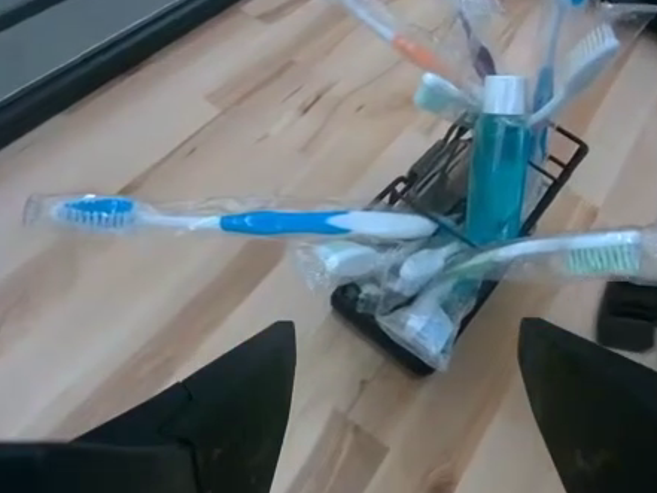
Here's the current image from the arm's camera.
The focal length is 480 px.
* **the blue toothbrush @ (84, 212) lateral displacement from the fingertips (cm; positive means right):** -12.2
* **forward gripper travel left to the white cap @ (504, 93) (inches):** 6.9
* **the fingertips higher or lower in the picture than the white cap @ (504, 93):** lower
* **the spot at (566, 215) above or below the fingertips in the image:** above
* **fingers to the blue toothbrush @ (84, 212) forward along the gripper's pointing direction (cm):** 8.3
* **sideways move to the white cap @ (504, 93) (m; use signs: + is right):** 0.062
